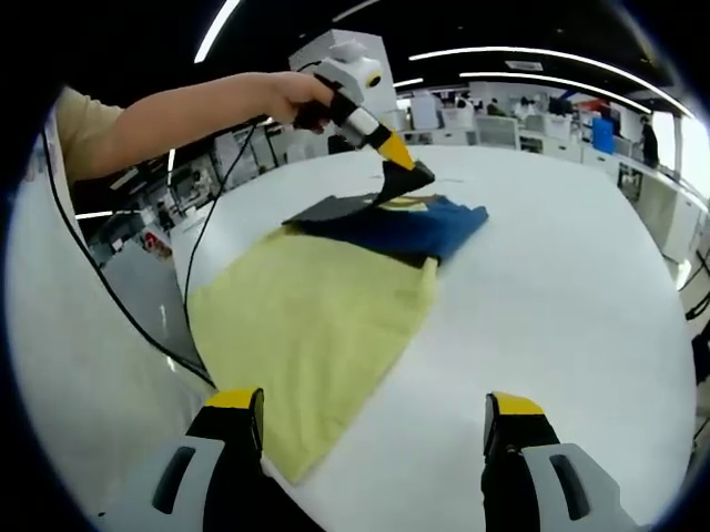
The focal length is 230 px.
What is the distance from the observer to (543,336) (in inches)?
5.62

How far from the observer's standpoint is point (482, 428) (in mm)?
109

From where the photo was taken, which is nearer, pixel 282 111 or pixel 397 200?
pixel 282 111

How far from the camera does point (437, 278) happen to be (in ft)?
0.742

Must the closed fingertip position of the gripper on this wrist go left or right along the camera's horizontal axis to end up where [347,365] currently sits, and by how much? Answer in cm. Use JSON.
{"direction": "left", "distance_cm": 2.5}

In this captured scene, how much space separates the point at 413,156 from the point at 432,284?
0.734m

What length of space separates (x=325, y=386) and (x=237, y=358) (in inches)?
4.13

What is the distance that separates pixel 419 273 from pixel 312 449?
0.187 metres

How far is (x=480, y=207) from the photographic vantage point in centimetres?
29.7

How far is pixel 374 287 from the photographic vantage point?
0.234m

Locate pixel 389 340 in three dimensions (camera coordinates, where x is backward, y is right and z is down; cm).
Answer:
(-18.0, 1.9, 4.6)

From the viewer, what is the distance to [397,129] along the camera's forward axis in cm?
229.6

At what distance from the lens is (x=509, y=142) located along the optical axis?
61.81 inches

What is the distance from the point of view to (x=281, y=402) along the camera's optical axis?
0.153m

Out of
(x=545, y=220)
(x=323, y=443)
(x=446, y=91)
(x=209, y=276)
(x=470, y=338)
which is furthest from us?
(x=446, y=91)

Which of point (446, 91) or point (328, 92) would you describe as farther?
point (446, 91)

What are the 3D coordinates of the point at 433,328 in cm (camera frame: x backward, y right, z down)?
(-18.1, 5.4, 3.7)

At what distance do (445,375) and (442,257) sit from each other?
5.09 inches

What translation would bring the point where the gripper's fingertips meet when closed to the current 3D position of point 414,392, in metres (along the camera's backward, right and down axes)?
(-0.015, 0.021, 0.018)

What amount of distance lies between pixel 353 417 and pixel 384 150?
259 millimetres

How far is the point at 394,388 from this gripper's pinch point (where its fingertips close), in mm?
28

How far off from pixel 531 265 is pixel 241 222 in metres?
0.685

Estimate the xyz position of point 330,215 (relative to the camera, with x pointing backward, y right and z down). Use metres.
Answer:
(-0.401, -0.064, -0.118)

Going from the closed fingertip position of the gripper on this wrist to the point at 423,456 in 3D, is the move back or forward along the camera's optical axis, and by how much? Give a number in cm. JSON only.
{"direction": "back", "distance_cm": 2.1}

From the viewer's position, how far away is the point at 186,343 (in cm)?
26.2

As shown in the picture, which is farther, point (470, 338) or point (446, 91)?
point (446, 91)

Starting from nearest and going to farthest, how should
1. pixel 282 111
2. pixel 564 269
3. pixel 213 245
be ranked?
1. pixel 564 269
2. pixel 282 111
3. pixel 213 245
